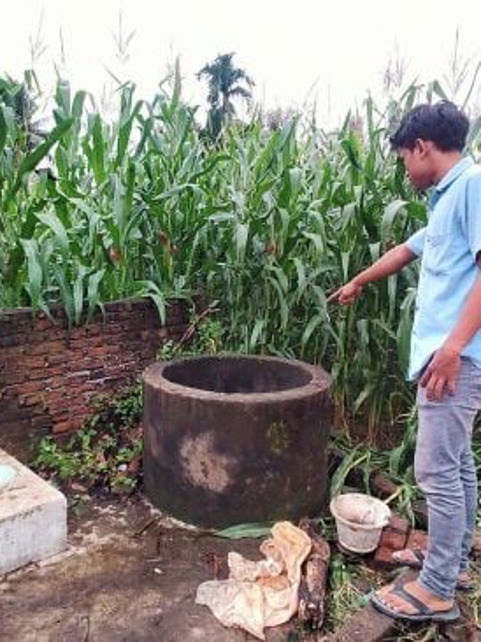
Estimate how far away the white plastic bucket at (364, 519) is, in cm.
190.4
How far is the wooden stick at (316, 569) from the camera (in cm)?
163.7
